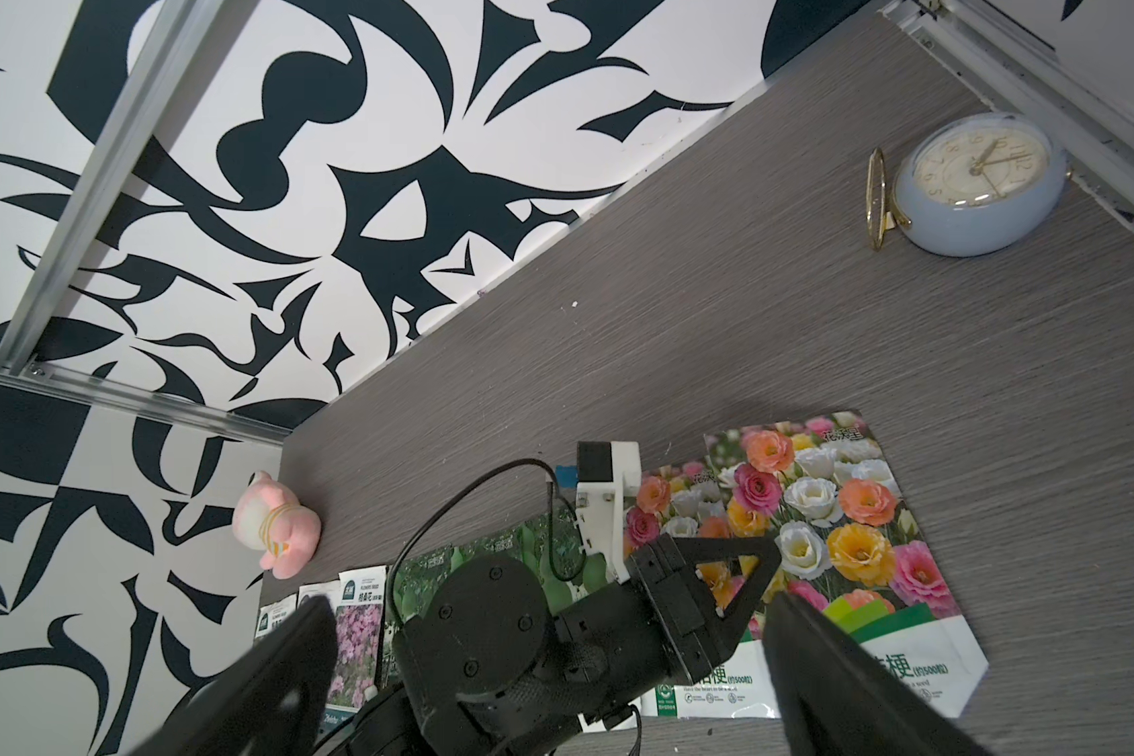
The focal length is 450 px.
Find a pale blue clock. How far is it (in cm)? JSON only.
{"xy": [977, 183], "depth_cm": 29.8}
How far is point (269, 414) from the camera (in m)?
0.906
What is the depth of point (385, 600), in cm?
59.2
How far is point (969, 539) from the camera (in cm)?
28.0
